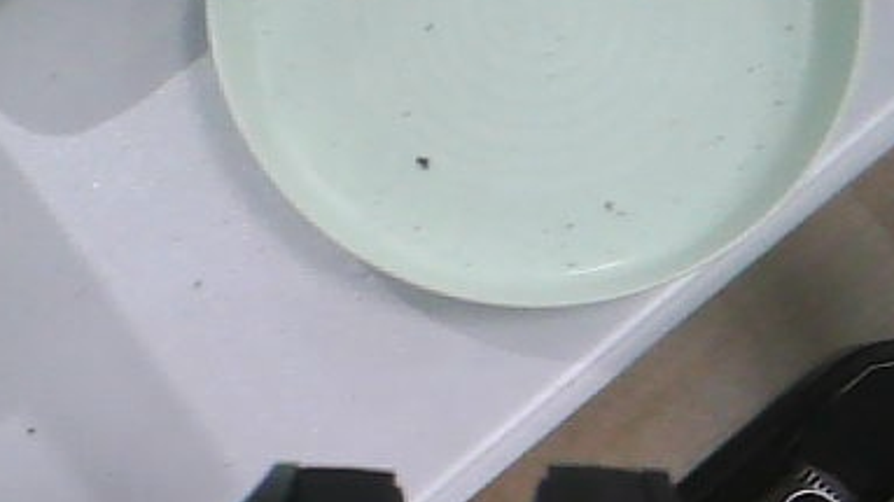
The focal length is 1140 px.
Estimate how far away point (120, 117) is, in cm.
34.6
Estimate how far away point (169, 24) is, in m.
0.349
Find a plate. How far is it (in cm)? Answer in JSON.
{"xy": [538, 22], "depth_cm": 33.8}
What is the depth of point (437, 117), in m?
0.335
